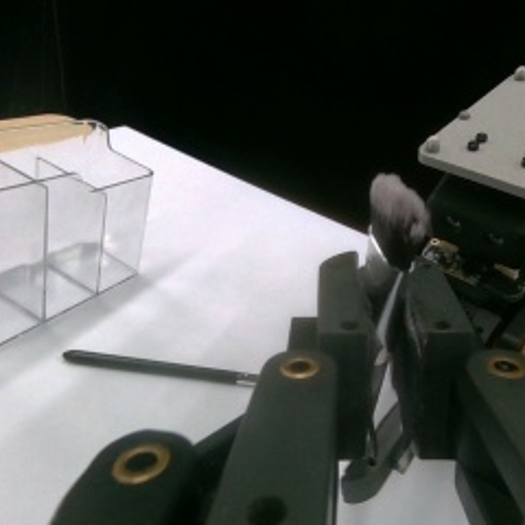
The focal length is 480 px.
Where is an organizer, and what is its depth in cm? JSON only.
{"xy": [16, 202], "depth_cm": 23.4}
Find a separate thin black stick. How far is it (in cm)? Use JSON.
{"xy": [77, 355], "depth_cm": 27.6}
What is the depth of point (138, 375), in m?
0.285
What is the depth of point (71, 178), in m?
0.256
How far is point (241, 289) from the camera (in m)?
0.389
